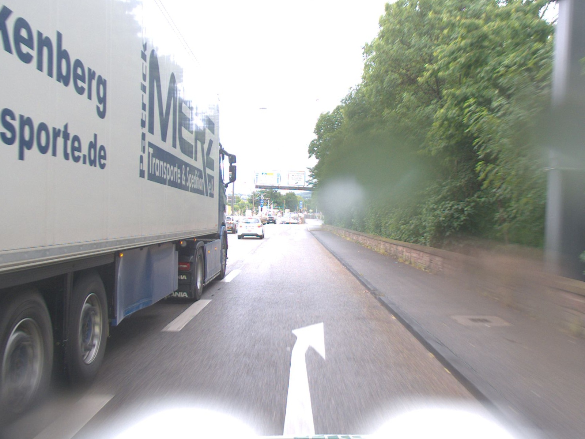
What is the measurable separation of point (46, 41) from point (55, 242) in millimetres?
1266

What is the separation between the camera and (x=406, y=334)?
7779 mm

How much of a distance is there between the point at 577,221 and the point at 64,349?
8.33 meters

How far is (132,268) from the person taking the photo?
6.30 meters

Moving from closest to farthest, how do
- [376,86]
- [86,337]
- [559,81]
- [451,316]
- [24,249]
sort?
[24,249] < [86,337] < [451,316] < [559,81] < [376,86]

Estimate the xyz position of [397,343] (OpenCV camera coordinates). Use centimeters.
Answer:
(129, 145, 721)

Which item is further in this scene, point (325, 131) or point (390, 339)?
point (325, 131)

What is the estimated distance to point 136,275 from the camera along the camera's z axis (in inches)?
255

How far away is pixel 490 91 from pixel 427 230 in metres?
5.47

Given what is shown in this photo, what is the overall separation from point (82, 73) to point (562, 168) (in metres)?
8.10

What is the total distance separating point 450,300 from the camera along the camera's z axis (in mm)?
10293

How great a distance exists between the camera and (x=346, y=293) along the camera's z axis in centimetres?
1195

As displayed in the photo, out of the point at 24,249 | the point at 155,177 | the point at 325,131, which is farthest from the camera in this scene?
the point at 325,131

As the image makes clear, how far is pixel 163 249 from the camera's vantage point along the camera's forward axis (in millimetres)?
7744

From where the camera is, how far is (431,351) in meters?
6.82

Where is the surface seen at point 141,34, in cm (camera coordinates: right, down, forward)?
(-157, -184, 619)

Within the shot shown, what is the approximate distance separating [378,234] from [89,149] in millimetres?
24328

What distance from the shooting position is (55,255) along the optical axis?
4086 millimetres

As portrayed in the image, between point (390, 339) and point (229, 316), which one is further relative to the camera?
point (229, 316)

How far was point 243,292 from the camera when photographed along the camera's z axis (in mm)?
11939

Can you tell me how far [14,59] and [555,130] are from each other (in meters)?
9.85

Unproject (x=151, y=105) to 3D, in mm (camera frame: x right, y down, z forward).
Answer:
(-1601, -1225, 6728)

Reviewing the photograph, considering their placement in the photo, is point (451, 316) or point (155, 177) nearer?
point (155, 177)
